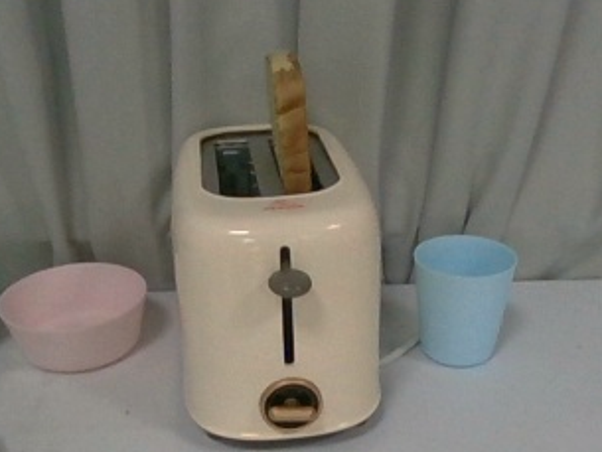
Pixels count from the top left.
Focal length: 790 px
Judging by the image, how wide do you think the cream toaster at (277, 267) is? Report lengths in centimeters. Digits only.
12.6
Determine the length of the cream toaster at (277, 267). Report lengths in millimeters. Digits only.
196
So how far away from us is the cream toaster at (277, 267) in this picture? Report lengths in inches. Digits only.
18.0
